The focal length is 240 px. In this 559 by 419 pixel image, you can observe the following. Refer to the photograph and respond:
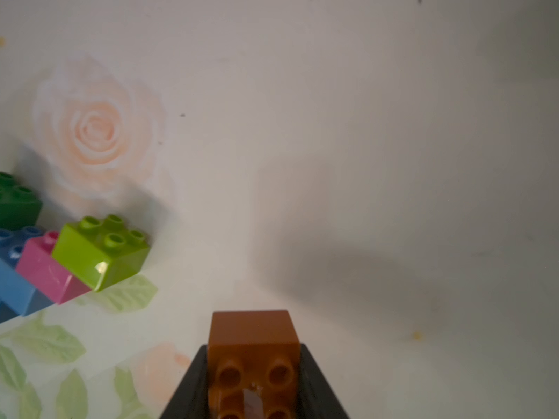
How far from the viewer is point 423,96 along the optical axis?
0.132m

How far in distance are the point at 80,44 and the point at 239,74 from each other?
11.0cm

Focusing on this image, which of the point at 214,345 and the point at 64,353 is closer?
the point at 214,345

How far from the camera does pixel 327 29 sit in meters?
0.133

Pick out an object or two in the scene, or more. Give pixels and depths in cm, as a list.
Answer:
- small brown studded brick (252, 337): 7.9 cm

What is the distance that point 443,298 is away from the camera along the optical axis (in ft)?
0.446

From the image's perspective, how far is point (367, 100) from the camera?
134 millimetres

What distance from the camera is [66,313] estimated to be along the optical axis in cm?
15.3

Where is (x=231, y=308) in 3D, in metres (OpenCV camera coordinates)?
(-0.031, 0.059, 0.145)

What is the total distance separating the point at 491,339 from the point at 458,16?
0.505ft

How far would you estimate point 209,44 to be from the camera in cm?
13.7

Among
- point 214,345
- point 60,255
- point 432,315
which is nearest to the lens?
point 214,345

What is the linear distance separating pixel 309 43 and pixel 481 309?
16.1cm

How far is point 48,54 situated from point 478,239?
28.1 centimetres

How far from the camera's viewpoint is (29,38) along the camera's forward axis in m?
0.144

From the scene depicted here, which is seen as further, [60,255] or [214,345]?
[60,255]

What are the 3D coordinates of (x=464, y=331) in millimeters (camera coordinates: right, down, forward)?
(98, 61, 136)

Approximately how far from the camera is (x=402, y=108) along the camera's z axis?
0.133m
